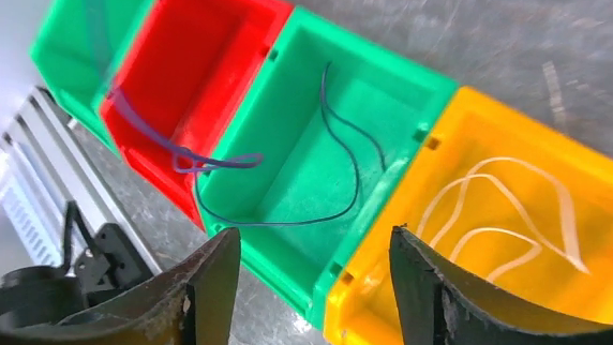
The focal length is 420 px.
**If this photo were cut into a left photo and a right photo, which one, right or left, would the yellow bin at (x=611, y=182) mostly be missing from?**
left

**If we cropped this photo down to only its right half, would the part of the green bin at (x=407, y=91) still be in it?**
yes

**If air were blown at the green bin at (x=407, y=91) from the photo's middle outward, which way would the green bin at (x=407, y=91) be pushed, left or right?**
right

